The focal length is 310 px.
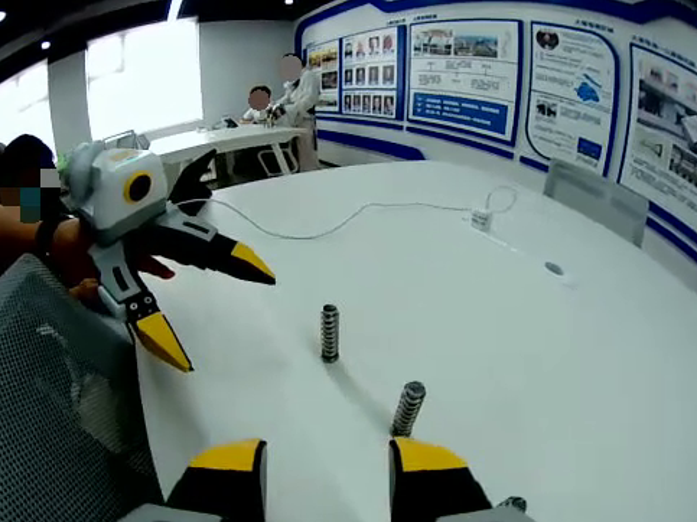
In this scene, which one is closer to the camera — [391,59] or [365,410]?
[365,410]

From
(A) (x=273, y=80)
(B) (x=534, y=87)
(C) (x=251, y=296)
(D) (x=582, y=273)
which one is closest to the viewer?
(C) (x=251, y=296)

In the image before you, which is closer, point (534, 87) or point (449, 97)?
point (534, 87)

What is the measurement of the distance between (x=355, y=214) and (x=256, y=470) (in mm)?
528

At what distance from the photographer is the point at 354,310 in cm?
33.2

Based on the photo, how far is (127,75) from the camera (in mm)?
2608

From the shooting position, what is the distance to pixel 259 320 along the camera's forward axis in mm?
310

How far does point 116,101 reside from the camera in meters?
2.673

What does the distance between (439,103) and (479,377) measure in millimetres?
2716

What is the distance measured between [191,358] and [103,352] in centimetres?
10.2

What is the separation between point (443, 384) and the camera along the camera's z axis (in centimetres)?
24.6

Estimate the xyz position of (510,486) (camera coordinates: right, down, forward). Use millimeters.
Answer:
(125, 161, 156)

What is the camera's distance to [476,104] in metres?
2.081

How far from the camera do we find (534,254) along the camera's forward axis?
19.06 inches

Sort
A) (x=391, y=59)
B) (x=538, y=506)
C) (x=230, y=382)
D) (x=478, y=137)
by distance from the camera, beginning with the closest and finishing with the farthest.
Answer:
(x=538, y=506), (x=230, y=382), (x=478, y=137), (x=391, y=59)

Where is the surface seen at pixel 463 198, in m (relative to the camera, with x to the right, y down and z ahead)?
(0.293, -0.165, 0.727)

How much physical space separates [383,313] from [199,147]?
6.420 feet

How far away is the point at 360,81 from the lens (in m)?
3.113

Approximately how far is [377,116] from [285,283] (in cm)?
322.0

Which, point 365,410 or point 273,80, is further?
point 273,80

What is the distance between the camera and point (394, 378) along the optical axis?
0.252 m

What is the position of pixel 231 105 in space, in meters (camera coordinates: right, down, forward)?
(-1.588, -2.249, 3.692)

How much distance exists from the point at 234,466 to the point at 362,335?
23.1 centimetres
